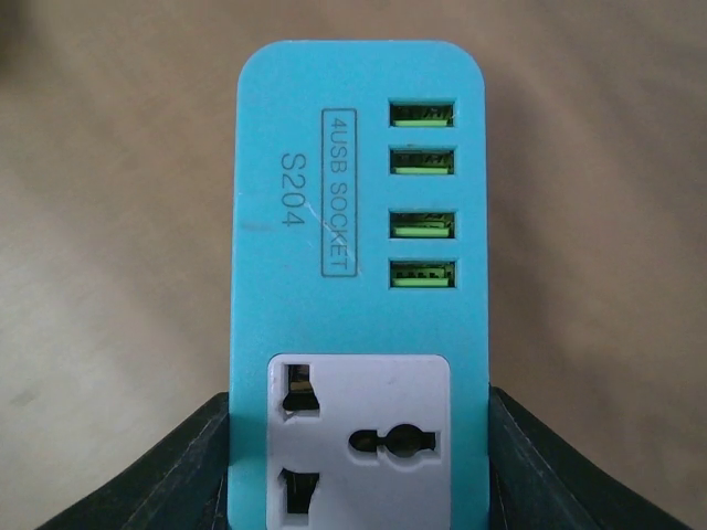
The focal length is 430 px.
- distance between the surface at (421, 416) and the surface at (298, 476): 2.5 centimeters
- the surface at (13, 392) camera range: 11.0 centimeters
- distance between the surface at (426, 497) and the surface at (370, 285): 3.9 centimeters
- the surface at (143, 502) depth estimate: 6.2 centimeters
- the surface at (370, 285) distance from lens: 7.9 centimeters
